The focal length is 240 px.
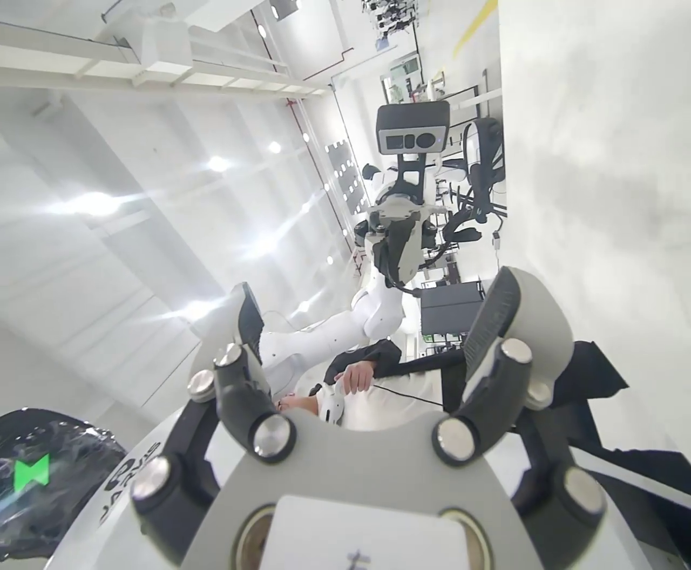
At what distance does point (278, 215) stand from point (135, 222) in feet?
8.09

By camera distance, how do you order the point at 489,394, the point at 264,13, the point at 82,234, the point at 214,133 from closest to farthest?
the point at 489,394 → the point at 82,234 → the point at 214,133 → the point at 264,13

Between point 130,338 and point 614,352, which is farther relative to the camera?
point 130,338

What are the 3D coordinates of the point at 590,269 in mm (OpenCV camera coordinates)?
(213, 2, 228)

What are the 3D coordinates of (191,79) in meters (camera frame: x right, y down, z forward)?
(-2.946, -3.168, 4.062)

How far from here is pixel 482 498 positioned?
0.05 metres

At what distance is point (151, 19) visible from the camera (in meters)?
3.29

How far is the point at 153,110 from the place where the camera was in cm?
383.8

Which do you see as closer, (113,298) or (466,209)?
(466,209)

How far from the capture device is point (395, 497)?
0.05 m

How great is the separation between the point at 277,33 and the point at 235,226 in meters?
4.73

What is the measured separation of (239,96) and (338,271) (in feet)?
15.19

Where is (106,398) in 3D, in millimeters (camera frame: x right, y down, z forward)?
(-3858, 1955, 3564)

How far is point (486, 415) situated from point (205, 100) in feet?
20.40

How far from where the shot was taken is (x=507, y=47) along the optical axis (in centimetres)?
32.1

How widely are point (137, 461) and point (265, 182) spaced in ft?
19.23

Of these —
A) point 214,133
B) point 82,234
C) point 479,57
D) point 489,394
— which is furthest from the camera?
point 214,133

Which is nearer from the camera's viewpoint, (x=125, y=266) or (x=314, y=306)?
(x=125, y=266)

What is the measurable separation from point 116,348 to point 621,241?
17.595 feet

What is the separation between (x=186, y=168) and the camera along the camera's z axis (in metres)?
4.15

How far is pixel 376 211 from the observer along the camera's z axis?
258 millimetres

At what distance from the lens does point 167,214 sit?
152.24 inches

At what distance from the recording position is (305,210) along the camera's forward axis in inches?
246.94
